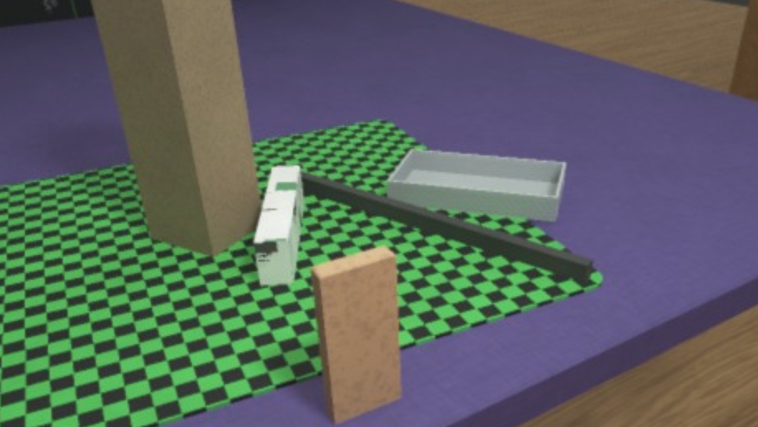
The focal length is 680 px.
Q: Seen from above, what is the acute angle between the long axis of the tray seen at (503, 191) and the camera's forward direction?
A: ~70 deg
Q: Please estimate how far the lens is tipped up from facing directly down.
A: ~63 deg
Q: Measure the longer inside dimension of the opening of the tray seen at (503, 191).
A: ~11.9 centimetres
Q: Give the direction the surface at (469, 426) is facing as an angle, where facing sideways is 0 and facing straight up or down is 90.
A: ~0 deg
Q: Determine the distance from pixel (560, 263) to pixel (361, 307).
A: ~16.8 centimetres
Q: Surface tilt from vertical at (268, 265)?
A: ~0 deg
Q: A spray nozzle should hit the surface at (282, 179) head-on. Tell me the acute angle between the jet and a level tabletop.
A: ~90 deg
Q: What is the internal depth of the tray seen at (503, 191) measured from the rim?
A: ~1.6 centimetres
